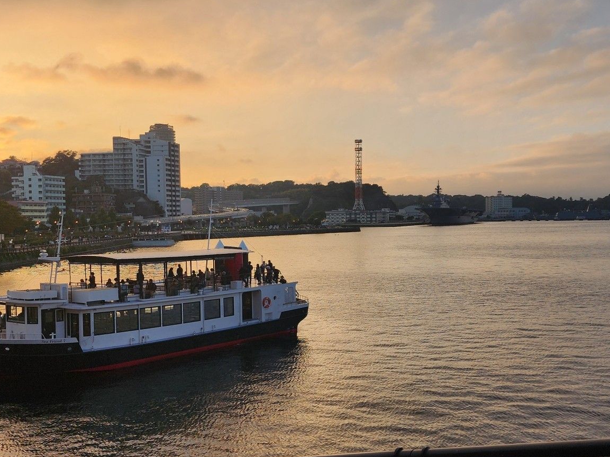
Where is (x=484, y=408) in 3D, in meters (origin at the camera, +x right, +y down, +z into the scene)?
(6.63, 6.65, 23.75)

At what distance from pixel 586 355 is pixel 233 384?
1786cm

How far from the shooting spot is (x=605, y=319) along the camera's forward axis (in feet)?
141

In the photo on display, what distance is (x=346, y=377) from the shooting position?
98.0 ft

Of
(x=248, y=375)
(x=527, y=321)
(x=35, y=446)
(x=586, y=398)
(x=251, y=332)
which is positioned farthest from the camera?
(x=527, y=321)

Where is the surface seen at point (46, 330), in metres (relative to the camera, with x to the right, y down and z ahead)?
(-11.00, 4.37, 28.12)

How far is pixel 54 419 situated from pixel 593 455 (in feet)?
79.3

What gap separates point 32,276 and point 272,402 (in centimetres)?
6261

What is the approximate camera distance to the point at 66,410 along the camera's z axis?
81.0 feet

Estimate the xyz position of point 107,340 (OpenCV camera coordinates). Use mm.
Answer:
(-8693, 4956, 28947)

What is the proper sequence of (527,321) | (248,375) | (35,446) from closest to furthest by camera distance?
(35,446) < (248,375) < (527,321)

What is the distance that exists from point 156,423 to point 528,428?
1277 cm

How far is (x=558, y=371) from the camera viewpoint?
95.8 ft

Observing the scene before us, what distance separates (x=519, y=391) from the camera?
25861mm

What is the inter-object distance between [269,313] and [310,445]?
16.8 metres

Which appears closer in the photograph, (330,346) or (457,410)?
(457,410)

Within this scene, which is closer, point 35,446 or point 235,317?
point 35,446

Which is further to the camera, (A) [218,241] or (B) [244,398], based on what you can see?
(A) [218,241]

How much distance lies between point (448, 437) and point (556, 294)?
4062 cm

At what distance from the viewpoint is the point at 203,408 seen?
979 inches

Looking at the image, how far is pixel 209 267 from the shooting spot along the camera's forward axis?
39.2 meters

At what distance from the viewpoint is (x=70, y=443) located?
2107 centimetres

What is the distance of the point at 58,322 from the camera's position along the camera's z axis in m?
28.3
